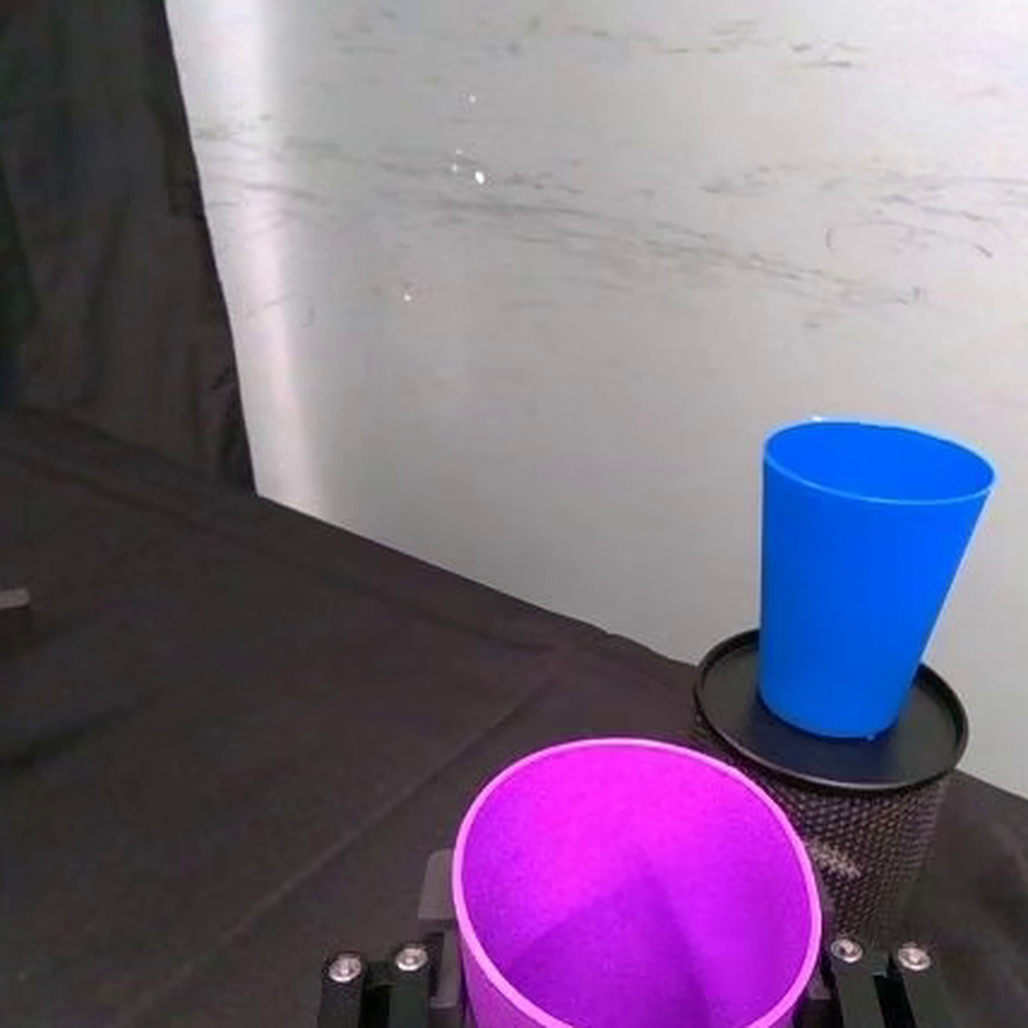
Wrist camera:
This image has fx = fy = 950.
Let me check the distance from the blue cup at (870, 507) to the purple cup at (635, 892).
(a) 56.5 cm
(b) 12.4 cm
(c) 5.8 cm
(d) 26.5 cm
(b) 12.4 cm

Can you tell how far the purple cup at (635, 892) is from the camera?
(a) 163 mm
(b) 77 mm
(a) 163 mm

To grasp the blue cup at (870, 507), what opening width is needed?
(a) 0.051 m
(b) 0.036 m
(a) 0.051 m

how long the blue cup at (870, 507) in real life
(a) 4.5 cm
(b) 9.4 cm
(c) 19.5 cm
(b) 9.4 cm

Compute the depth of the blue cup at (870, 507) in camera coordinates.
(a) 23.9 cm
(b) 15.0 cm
(a) 23.9 cm

